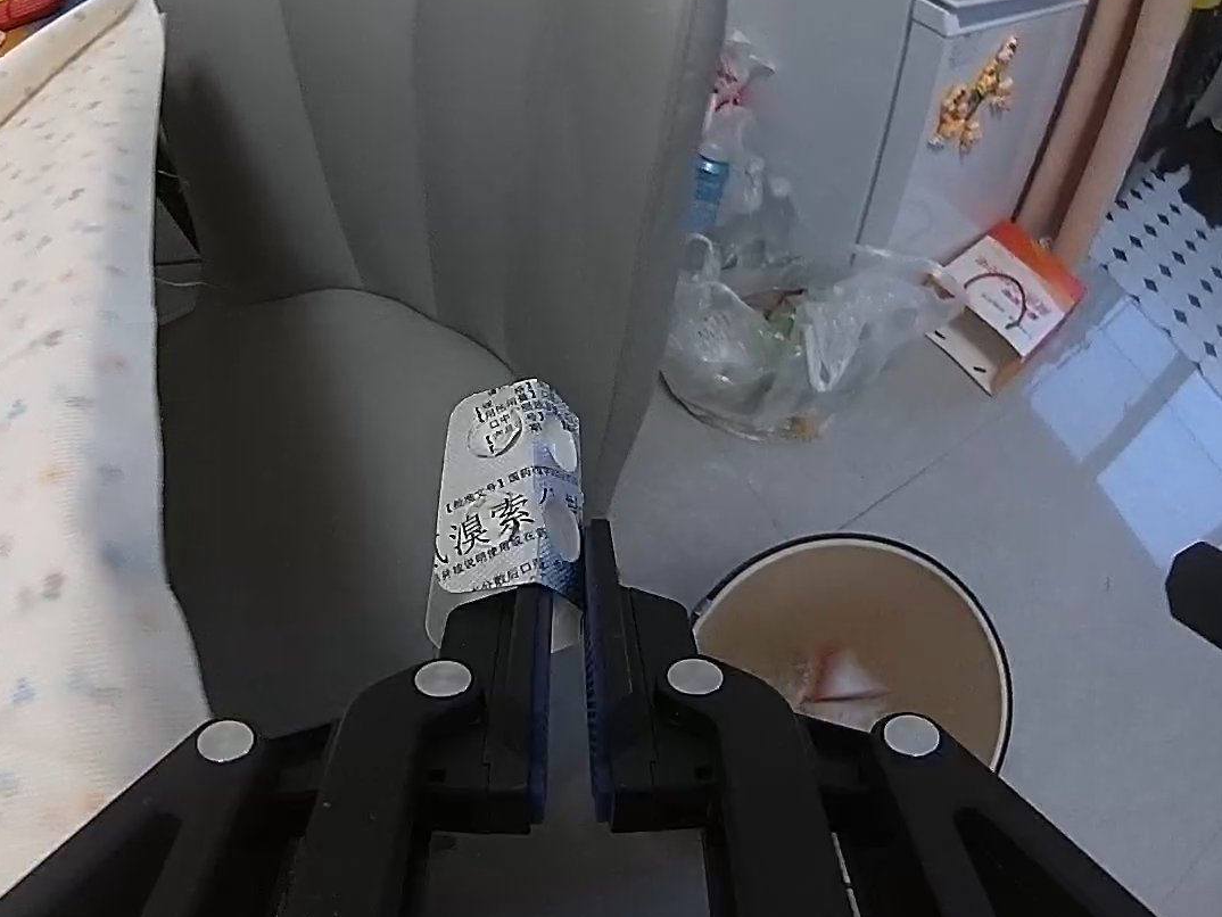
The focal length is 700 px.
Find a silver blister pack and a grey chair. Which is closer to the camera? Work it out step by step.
Silver blister pack: at (509, 486), depth ≈ 11.3 cm
Grey chair: at (446, 36), depth ≈ 39.4 cm
Compare the depths: 11.3 < 39.4
Closer: silver blister pack
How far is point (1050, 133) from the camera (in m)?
0.938
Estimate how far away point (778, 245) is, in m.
1.005
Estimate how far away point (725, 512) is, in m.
0.908
